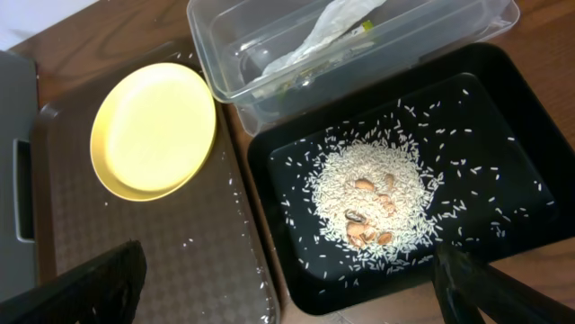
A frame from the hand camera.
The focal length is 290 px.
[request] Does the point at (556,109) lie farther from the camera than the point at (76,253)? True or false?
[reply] false
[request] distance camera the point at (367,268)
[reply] 29.1 cm
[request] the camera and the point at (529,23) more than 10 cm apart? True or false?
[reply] true
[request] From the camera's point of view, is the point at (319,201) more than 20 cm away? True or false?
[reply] true
